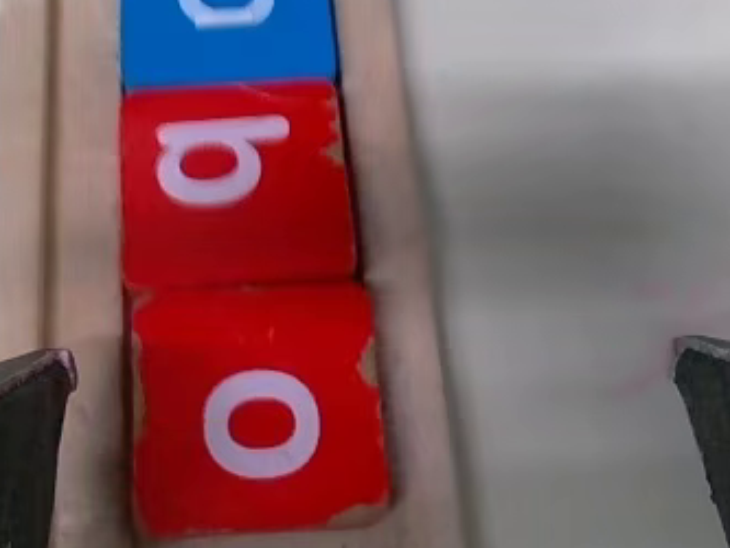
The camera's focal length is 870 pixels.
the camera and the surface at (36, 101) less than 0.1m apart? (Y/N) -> N.
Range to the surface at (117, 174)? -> 12.0cm.
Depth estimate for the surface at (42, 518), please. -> 8.7cm.
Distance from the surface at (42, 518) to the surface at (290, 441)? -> 2.9cm.
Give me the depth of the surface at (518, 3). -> 15.1cm.
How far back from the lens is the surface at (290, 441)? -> 10.0cm.
